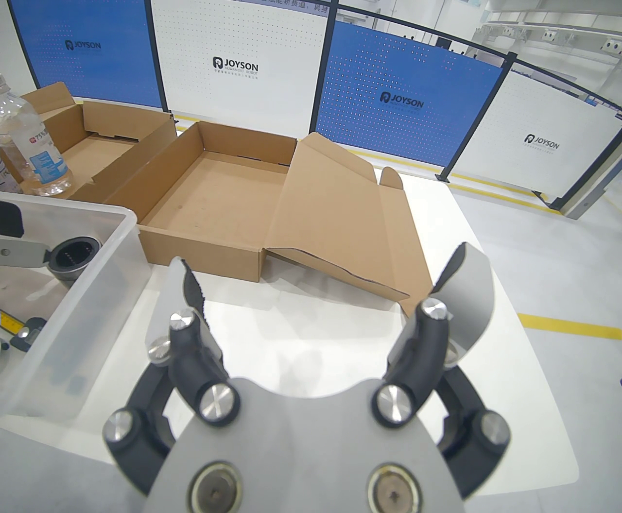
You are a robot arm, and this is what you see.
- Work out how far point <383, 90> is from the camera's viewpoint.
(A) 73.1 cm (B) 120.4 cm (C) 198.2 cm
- (C) 198.2 cm
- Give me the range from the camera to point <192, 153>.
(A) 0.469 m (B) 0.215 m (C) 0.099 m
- (A) 0.469 m
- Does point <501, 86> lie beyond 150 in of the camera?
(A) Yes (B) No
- (B) No
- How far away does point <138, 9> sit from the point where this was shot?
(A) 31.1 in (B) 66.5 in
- (B) 66.5 in
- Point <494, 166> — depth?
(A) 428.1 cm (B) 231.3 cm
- (B) 231.3 cm
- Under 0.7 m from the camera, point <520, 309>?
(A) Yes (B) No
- (B) No
